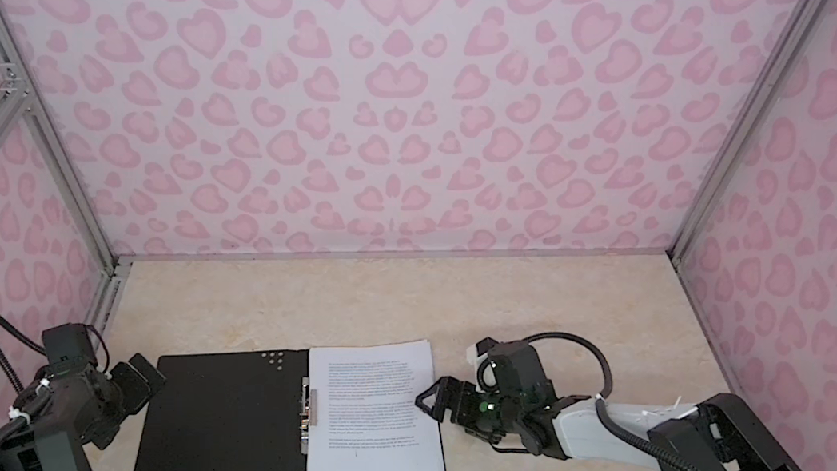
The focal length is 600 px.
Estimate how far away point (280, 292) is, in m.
1.184
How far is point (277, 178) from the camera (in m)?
1.127
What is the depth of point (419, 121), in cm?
104.3
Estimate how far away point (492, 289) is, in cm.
118.9
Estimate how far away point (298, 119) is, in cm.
103.8
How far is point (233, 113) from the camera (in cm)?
102.9
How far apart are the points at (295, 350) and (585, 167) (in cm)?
63.5
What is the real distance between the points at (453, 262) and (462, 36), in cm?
44.0
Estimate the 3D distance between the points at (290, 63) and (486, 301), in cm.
55.6
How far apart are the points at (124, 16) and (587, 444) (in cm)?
88.1
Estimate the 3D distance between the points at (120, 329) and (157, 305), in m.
0.082
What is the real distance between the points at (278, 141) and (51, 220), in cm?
43.6
